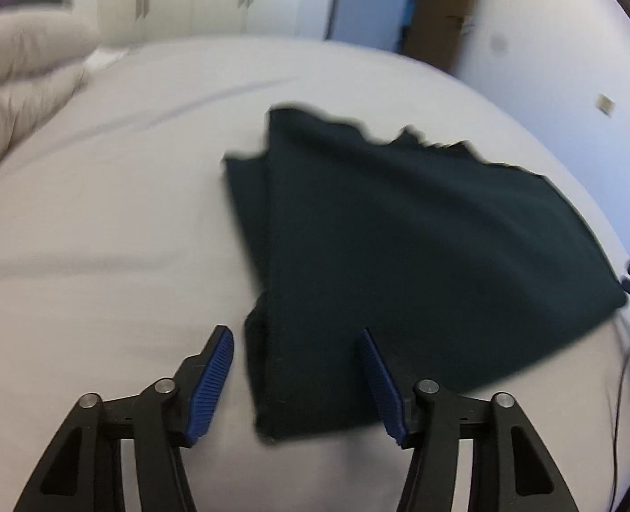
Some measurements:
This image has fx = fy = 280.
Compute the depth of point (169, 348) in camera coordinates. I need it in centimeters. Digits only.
14.3
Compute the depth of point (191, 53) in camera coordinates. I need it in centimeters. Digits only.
72.8
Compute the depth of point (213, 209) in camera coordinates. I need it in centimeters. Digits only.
22.3
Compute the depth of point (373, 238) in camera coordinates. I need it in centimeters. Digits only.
20.0
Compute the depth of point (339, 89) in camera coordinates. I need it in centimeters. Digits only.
51.1
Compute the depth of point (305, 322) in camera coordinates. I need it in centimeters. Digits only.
15.7
